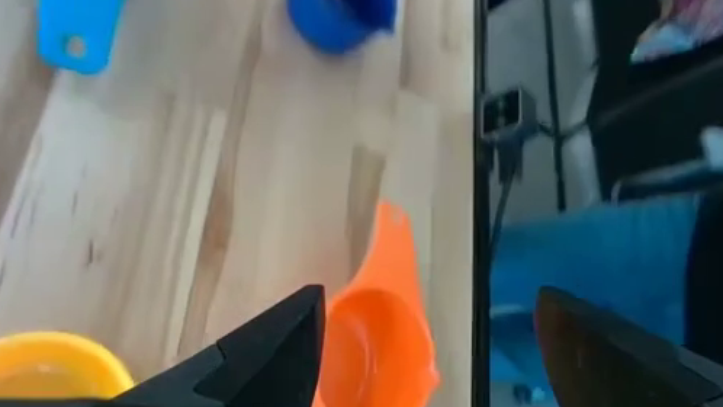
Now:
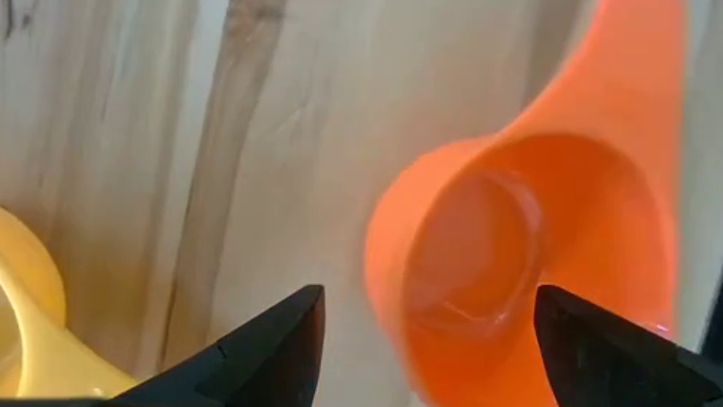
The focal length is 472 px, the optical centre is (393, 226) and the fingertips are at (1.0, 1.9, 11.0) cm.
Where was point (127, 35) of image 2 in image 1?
[149, 261]
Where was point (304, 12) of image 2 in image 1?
[238, 243]
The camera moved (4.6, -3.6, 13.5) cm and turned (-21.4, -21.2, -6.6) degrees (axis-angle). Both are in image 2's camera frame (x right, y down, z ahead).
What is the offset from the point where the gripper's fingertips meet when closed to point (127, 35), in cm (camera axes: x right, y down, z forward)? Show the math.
In image 1: (149, 261)
Lens distortion: small
Without the rotation = (149, 261) rotated by (21.4, 21.2, 6.6) degrees = (345, 67)
Shift in x = 345 - 127 = 218 px
Pixels from centre = 345 - 393 = -48 px
Depth = (focal length * move right - pixels from centre * move ahead) / shift = (472 * 4.6 - (-48) * 13.5) / 218 = (2171.2 - (-648)) / 218 = 2819.2 / 218 = 12.9 cm
Right of the camera ~ -7.4 cm
Down from the camera ~ -5.3 cm
From the fingertips = (right, down, depth) - fingertips = (-7.4, -5.3, 12.9) - (1.0, 1.9, 11.0) = (-8.4, -7.2, 1.9) cm
Would the fingertips close on that exact spot? no
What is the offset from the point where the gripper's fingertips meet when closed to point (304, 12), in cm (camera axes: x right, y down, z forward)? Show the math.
In image 1: (238, 243)
Lens distortion: small
Without the rotation = (238, 243) rotated by (21.4, 21.2, 6.6) degrees = (425, 54)
Shift in x = 425 - 304 = 121 px
Pixels from centre = 425 - 393 = 32 px
Depth = (focal length * move right - pixels from centre * move ahead) / shift = (472 * 4.6 - 32 * 13.5) / 121 = (2171.2 - 432) / 121 = 1739.2 / 121 = 14.4 cm
Right of the camera = (x - centre x) * depth / focal length = (304 - 393) * 14.4 / 472 = -2.7 cm
Down from the camera = (y - centre y) * depth / focal length = (12 - 226) * 14.4 / 472 = -6.5 cm
From the fingertips = (right, down, depth) - fingertips = (-2.7, -6.5, 14.4) - (1.0, 1.9, 11.0) = (-3.7, -8.4, 3.4) cm
Would the fingertips close on that exact spot? no
